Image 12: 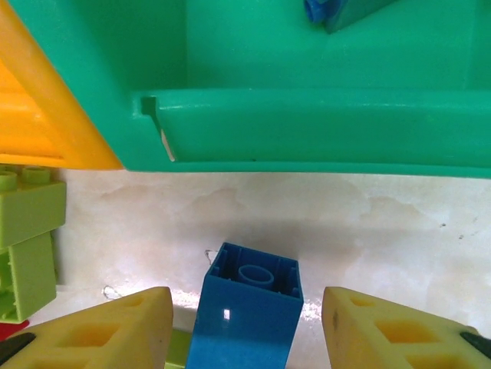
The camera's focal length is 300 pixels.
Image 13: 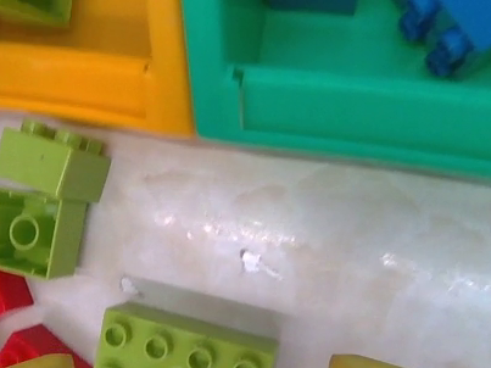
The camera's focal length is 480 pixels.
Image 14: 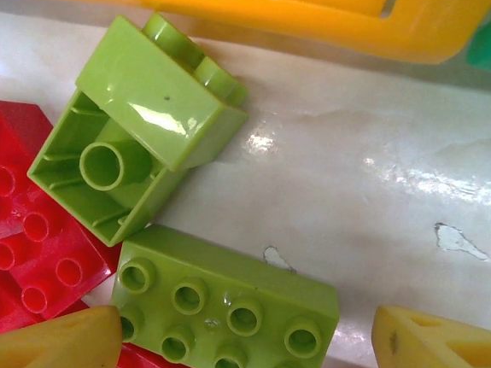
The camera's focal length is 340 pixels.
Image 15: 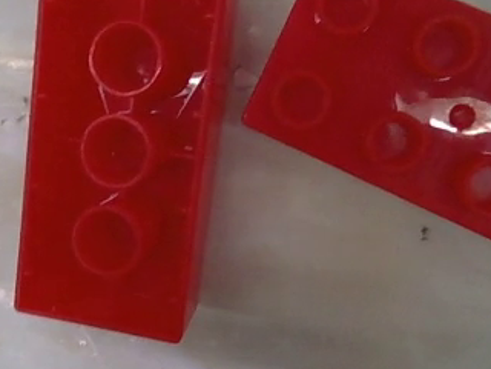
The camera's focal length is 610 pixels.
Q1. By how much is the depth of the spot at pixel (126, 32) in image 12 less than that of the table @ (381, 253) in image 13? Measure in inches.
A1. 4.4 in

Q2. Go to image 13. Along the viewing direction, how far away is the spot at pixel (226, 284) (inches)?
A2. 7.3 in

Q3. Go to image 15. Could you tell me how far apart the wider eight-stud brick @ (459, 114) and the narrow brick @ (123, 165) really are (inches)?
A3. 2.2 in

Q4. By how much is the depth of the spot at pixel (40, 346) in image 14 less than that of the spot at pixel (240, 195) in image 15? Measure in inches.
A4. 2.2 in

